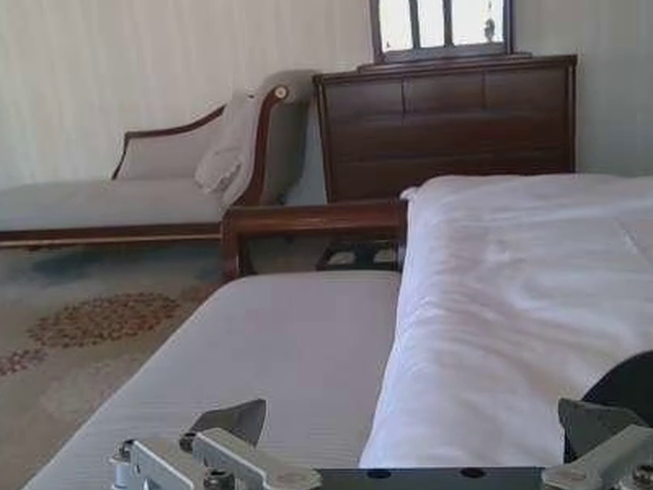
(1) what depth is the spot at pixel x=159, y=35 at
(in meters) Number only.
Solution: 3.521
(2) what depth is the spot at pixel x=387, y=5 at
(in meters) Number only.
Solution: 3.212
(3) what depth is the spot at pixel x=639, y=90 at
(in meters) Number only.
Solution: 3.122
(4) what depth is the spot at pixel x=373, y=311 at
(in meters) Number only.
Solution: 1.245
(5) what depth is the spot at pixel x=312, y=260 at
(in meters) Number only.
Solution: 3.109
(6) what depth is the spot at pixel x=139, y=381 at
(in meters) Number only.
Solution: 1.080
